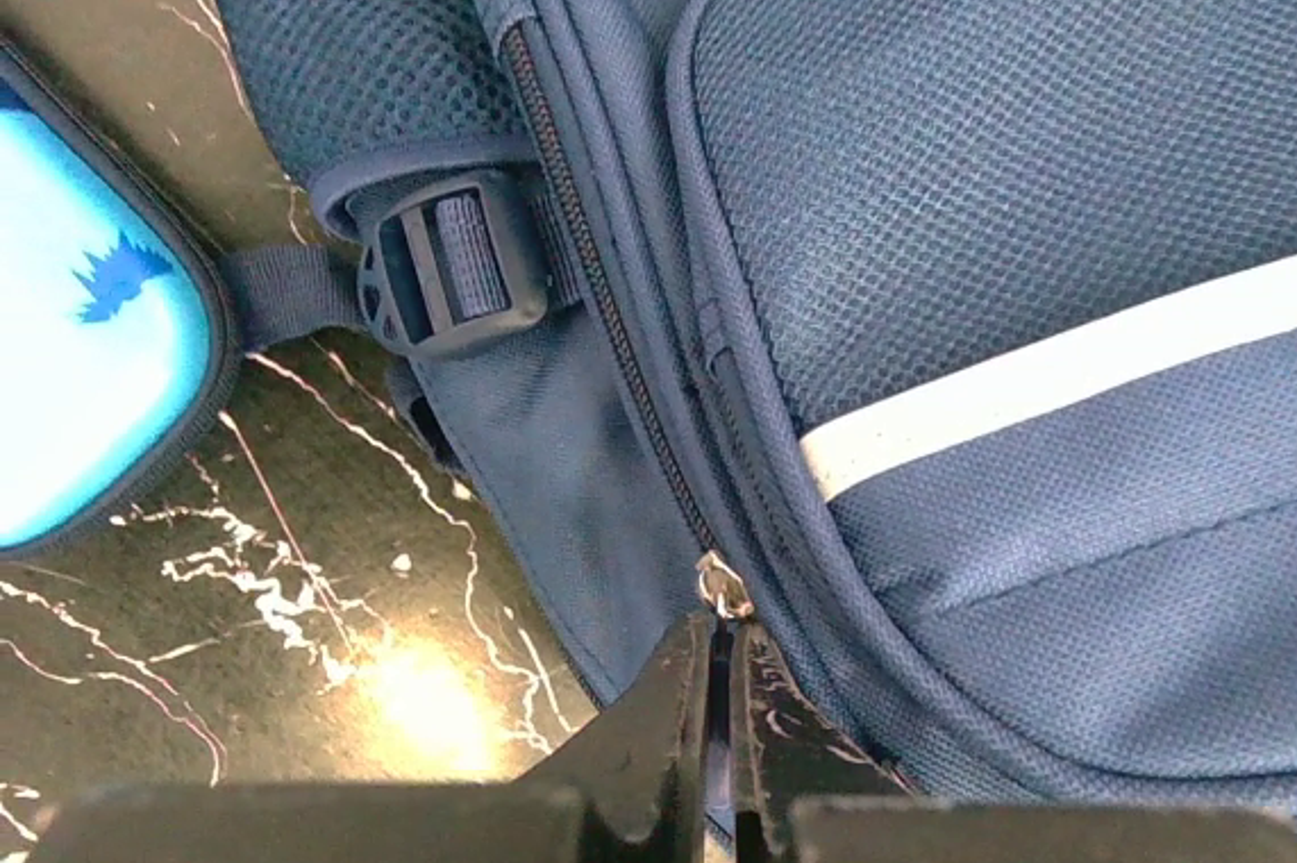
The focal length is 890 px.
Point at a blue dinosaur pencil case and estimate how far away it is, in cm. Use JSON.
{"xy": [119, 346], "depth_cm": 19.6}
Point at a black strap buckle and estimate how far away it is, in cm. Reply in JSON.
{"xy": [450, 275], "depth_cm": 18.0}
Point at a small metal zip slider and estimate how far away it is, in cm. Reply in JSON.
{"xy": [723, 600], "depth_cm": 14.2}
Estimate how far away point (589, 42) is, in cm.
14.9
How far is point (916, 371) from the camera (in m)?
0.14
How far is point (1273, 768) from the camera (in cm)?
13.8
